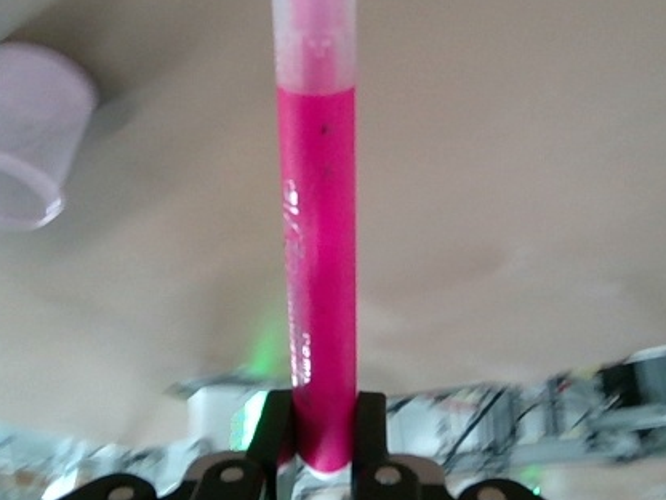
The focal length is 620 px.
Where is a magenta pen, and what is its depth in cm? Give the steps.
Location: (314, 231)
Opposite edges: (280, 175), (355, 175)
Span in the image = 355 - 280 = 75 px
True span: about 1.4 cm
Distance from the camera = focal length * true span / span in the image = 620 * 1.4 / 75 = 11.6 cm
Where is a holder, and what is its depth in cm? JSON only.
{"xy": [4, 135], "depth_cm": 39.9}
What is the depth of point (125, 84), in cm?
45.7
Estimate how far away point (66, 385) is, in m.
1.08
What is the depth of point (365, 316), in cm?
77.4
